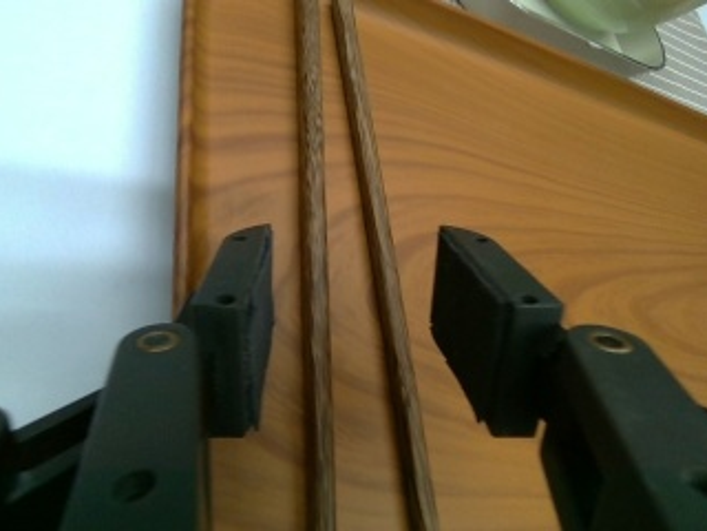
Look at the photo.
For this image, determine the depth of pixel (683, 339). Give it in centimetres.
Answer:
about 20.2 centimetres
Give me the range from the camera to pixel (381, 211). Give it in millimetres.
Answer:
about 141 millimetres
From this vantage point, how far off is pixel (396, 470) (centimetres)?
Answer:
about 11.5 centimetres
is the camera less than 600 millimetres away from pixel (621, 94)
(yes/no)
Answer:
yes
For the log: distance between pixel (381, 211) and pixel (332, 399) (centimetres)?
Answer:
about 5.7 centimetres
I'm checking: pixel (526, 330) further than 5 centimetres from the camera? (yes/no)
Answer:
yes
